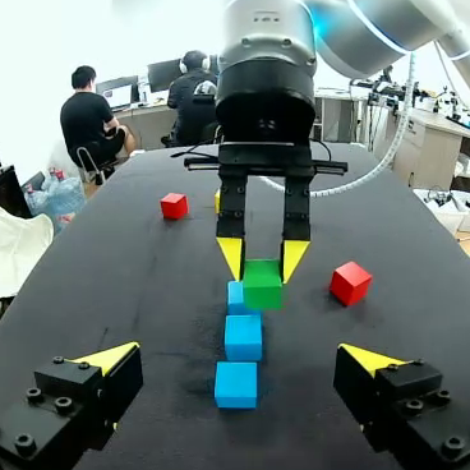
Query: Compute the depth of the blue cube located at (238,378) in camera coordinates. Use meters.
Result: It's roughly 0.183m from the lens.
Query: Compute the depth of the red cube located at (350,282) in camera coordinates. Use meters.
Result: It's roughly 0.250m from the lens.
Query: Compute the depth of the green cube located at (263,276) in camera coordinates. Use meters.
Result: It's roughly 0.215m from the lens.
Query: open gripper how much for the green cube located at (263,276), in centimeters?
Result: My estimate is 3.0cm.
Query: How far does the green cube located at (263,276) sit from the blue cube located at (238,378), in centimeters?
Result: It comes to 8.3cm.
